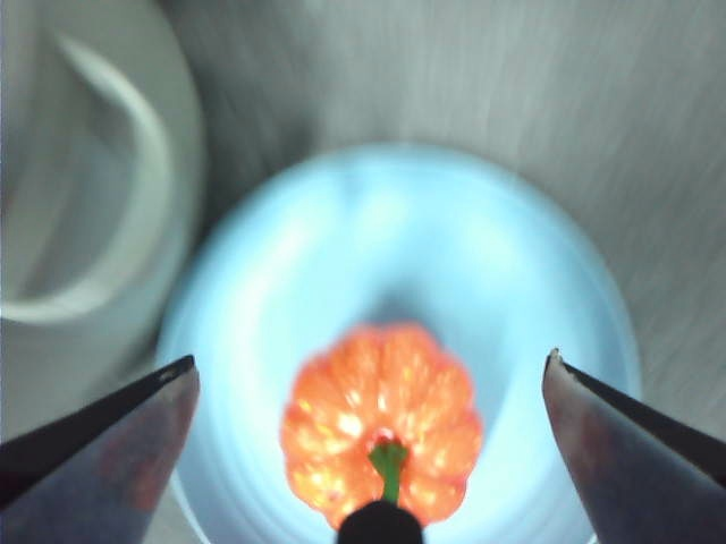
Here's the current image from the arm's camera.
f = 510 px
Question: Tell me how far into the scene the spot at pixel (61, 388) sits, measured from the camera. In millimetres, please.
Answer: About 193 mm.

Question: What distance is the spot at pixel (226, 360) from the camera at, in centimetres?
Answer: About 24.4 cm.

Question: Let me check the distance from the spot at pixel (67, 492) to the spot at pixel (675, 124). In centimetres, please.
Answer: About 28.1 cm.

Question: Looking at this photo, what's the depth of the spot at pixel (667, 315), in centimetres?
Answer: About 24.2 cm.

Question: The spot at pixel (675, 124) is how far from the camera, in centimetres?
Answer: About 25.1 cm.

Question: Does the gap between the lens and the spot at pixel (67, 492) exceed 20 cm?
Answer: No.

